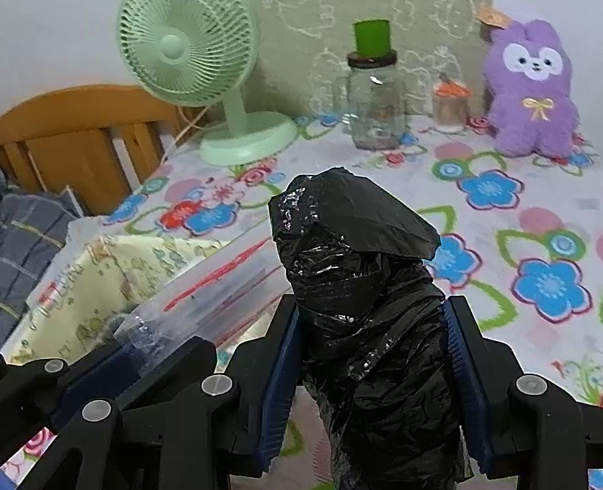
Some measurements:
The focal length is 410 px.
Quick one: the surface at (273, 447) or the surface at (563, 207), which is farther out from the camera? surface at (563, 207)
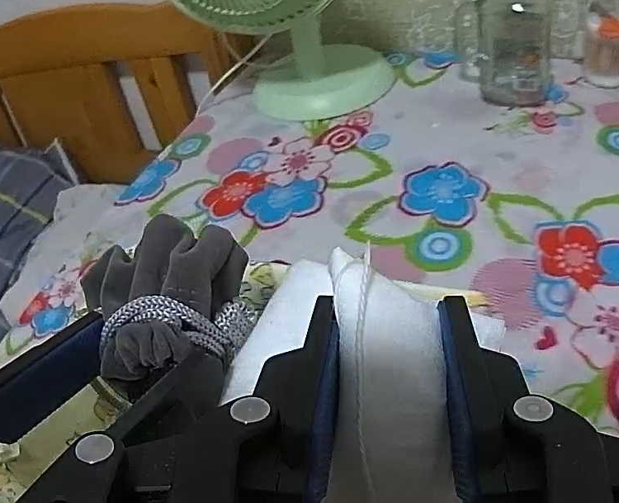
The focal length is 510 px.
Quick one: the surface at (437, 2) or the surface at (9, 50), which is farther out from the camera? surface at (9, 50)
